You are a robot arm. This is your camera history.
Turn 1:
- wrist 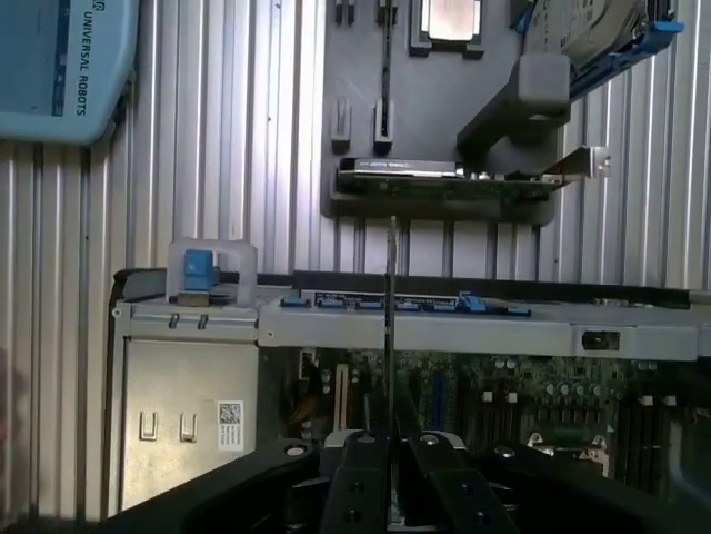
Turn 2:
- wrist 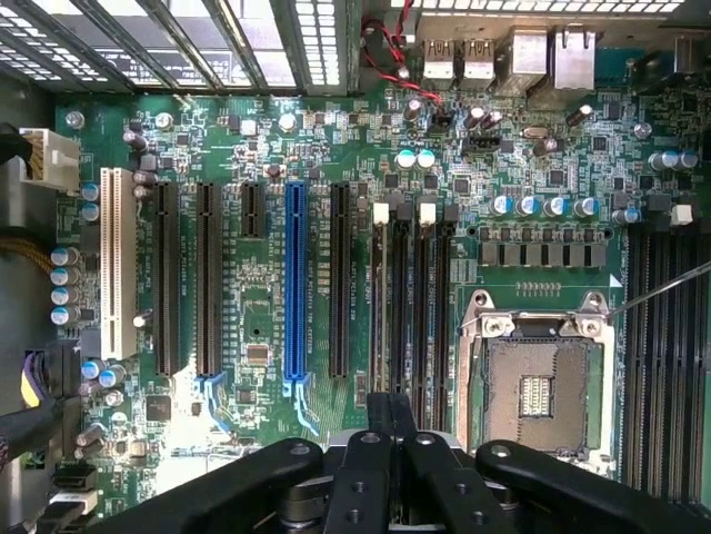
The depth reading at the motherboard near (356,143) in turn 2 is 0.208 metres.
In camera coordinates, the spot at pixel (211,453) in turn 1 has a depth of 0.220 metres.
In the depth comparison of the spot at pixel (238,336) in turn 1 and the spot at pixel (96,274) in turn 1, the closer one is the spot at pixel (238,336) in turn 1.
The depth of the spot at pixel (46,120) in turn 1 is 0.337 metres.
